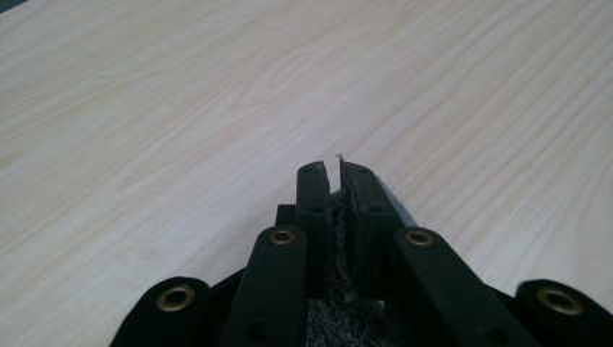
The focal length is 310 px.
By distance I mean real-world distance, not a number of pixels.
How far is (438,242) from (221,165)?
12.3cm

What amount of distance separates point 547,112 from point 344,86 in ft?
0.382

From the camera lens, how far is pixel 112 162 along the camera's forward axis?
169 millimetres

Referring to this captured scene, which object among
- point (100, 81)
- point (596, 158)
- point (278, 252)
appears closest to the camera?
point (278, 252)

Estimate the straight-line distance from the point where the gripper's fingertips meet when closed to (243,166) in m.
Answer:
0.070

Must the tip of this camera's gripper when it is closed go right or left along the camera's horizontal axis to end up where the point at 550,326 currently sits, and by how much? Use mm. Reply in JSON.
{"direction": "right", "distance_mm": 31}

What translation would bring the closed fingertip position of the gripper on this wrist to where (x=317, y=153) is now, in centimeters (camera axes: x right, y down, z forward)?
(-0.4, -1.7, 5.7)

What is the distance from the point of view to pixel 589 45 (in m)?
0.196

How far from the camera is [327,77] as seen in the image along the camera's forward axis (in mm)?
189

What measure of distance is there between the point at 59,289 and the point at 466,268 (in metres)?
0.171

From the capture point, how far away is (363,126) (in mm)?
175

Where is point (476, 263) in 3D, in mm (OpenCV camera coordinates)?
(81, 43, 146)

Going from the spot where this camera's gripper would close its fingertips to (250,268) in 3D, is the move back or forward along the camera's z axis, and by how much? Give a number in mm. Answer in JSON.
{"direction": "back", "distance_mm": 49}

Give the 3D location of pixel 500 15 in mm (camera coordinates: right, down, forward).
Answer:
(131, -105, 207)

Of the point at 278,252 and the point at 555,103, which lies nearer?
the point at 278,252

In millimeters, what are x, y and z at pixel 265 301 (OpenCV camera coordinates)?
(-7, 23, 55)

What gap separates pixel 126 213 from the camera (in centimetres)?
15.8

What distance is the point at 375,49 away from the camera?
196 millimetres

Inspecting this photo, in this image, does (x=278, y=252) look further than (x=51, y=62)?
No

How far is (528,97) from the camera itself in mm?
181

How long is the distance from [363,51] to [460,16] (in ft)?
0.238

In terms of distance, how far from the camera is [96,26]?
208 millimetres

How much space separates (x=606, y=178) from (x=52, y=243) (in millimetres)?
283

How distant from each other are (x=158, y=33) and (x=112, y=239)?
13.4 cm

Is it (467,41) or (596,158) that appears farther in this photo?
(467,41)

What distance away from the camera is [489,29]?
0.202 meters

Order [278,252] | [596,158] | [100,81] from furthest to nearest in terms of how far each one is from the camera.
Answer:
[100,81]
[596,158]
[278,252]
